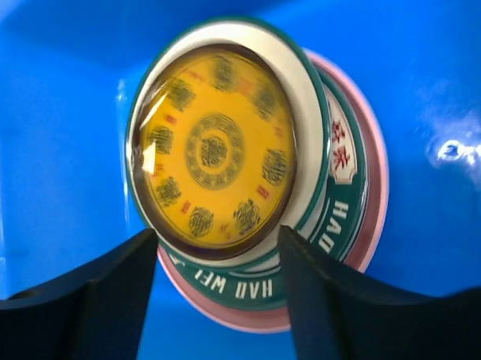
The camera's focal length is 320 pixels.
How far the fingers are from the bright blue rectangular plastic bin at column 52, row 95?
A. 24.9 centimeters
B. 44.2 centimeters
A
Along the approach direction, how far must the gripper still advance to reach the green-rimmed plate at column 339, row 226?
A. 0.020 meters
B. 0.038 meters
A
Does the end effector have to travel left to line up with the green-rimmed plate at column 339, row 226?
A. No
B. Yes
A
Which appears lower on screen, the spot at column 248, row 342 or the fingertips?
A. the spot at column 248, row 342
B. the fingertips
A
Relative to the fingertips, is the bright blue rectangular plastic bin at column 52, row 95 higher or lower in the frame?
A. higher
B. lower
A
